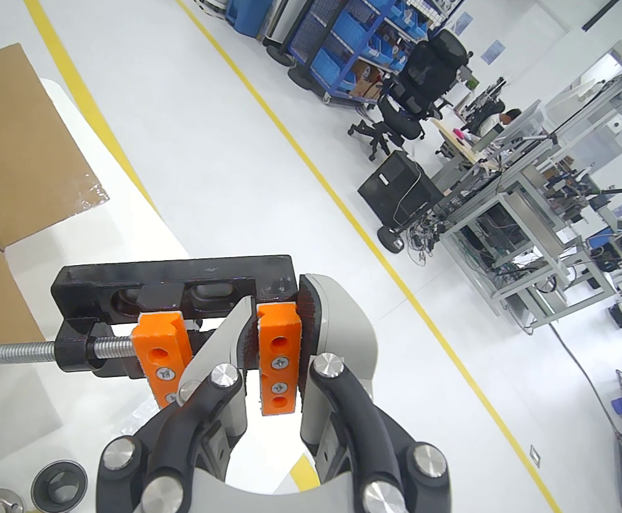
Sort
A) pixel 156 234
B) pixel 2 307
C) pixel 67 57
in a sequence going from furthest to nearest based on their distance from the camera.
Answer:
pixel 67 57 → pixel 156 234 → pixel 2 307

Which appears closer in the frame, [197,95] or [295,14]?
[197,95]

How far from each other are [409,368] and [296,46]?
145.51 inches

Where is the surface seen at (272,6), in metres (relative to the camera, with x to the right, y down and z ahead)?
(-0.441, -2.910, 3.519)

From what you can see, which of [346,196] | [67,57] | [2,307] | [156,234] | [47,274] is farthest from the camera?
[346,196]

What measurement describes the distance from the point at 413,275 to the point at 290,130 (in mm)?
1676

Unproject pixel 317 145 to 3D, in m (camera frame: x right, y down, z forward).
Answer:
(0.061, -1.022, 2.916)

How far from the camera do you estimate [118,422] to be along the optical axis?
35.0cm

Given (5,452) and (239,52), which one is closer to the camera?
(5,452)

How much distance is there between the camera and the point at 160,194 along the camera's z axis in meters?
1.523

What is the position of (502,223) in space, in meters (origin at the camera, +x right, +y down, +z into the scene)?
(2.204, -0.346, 3.661)

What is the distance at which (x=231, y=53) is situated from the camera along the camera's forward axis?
10.051 ft

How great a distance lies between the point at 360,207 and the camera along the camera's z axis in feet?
8.745

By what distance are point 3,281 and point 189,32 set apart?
11.598ft

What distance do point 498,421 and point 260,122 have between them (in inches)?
112.76

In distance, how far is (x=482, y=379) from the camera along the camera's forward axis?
7.149 feet

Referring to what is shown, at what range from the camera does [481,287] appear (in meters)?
3.113

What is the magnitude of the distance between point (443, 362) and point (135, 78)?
2.869 meters

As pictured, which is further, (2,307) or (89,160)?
(89,160)

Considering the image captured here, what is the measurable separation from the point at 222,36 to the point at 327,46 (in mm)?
1193

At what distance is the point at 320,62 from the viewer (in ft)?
11.442

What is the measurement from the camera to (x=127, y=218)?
544mm

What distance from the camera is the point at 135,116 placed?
175.4cm
